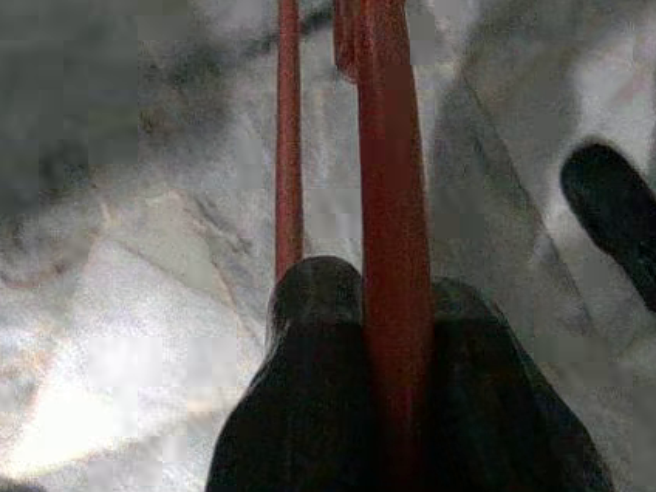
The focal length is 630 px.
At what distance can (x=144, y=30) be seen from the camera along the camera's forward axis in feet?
2.06

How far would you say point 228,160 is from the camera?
627 millimetres

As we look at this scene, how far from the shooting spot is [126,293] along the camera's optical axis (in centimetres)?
63.9

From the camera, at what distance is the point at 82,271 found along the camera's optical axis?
642 mm

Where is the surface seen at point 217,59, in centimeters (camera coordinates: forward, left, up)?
(62.4, 10.8, 18.3)

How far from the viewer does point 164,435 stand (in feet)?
2.10

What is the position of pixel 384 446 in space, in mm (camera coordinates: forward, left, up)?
(65, -6, -21)

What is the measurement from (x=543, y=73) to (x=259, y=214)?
310 millimetres

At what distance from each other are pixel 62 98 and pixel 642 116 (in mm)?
574

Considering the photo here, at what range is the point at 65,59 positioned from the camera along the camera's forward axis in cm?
63.7

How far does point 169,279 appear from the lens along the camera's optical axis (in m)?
0.64

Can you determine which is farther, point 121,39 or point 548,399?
point 121,39

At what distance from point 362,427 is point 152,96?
619mm

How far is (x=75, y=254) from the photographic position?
0.64 m

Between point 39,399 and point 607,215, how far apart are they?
0.60 meters

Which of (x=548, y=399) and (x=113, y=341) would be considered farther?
(x=113, y=341)
